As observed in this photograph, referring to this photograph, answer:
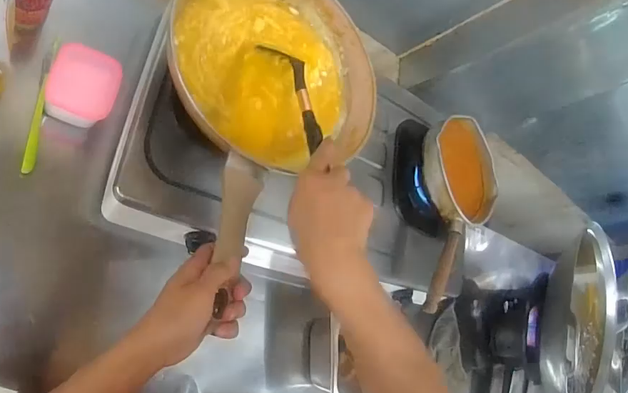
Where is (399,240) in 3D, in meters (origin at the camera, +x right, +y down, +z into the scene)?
(0.154, 0.079, 0.769)

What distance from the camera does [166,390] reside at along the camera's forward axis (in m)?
0.603

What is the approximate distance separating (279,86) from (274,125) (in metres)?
0.058

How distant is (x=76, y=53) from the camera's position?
0.510 m

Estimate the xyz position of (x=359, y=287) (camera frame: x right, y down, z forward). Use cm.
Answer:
(4.0, 7.6, 36.4)

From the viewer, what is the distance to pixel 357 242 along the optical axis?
388 millimetres

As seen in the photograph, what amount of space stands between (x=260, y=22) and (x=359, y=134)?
0.675ft

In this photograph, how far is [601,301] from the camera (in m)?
1.132

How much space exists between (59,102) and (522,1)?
0.896 metres

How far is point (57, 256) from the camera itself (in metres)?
0.564

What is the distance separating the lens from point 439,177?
2.377 ft

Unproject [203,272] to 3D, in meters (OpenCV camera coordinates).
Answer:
(-0.097, 0.070, 0.382)

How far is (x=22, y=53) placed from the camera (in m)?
0.558

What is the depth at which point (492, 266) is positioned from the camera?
1.219 metres

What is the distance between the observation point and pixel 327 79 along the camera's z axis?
2.046ft
